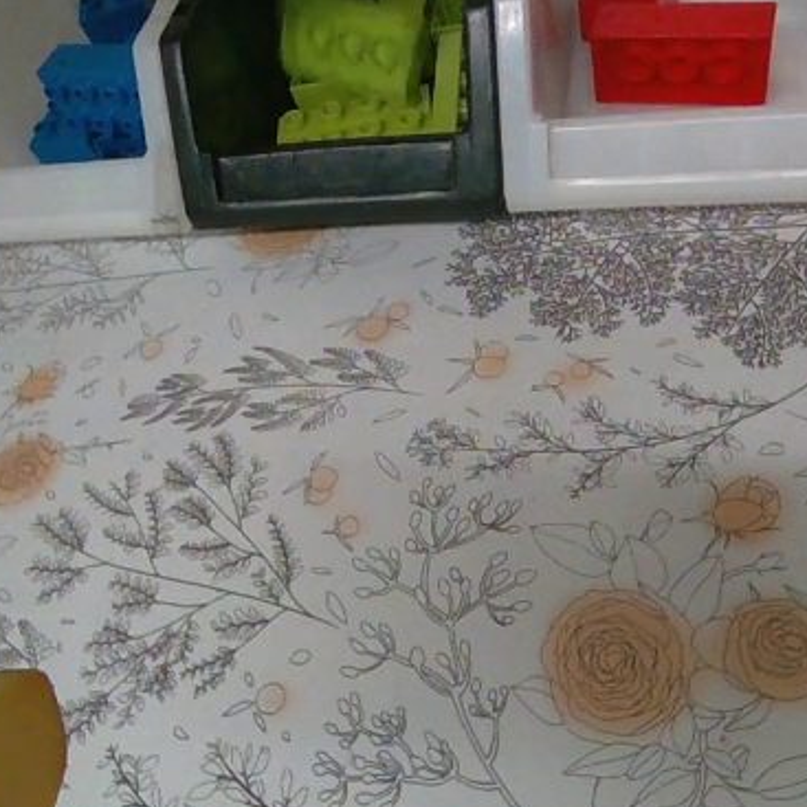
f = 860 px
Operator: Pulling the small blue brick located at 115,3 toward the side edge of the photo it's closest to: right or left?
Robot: Left
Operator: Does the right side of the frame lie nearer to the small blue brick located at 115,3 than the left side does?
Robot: No
